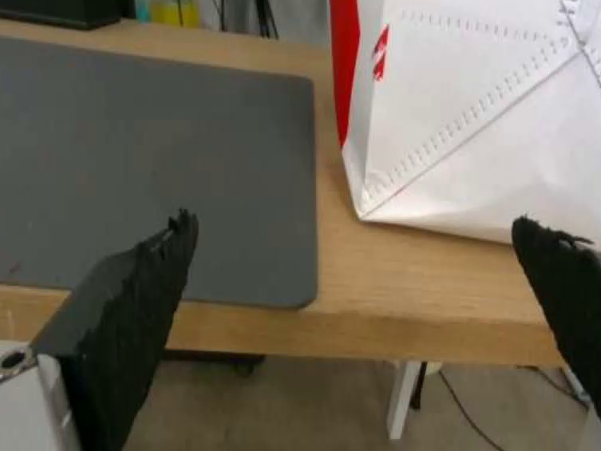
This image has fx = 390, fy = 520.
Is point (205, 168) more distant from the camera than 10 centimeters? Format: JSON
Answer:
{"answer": true}
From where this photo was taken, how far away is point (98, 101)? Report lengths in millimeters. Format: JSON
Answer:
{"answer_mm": 362}
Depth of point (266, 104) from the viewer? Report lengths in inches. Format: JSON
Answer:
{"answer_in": 15.5}
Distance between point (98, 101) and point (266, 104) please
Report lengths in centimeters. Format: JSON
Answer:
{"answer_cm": 15.2}
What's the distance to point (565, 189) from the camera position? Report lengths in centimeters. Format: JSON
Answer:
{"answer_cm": 18.8}
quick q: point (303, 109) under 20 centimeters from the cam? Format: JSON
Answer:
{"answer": false}
